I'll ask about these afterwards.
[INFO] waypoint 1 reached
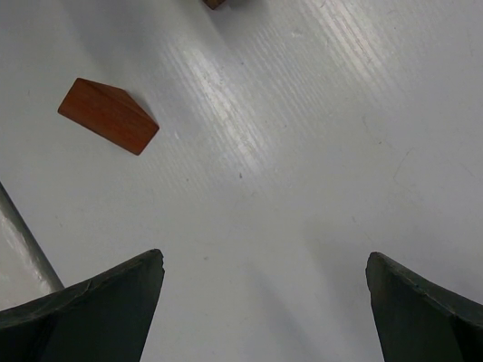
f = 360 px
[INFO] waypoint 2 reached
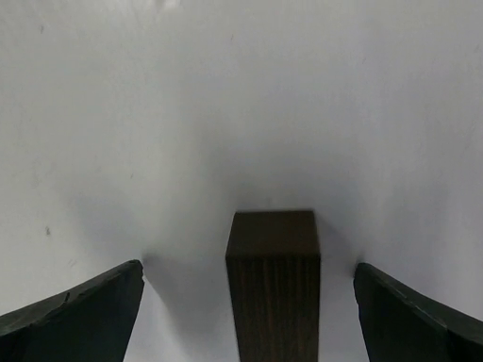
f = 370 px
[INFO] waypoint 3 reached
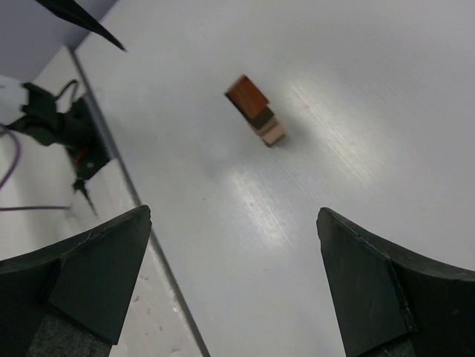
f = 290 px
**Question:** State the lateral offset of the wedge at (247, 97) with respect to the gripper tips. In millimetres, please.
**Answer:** right: 8

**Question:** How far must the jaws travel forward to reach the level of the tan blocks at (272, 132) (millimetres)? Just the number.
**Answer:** 213

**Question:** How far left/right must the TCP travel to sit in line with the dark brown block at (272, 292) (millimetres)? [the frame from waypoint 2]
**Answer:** right: 10

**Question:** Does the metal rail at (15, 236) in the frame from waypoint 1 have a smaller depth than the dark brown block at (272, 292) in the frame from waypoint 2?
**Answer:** no

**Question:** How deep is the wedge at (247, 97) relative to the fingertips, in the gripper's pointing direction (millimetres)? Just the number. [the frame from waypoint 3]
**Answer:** 206

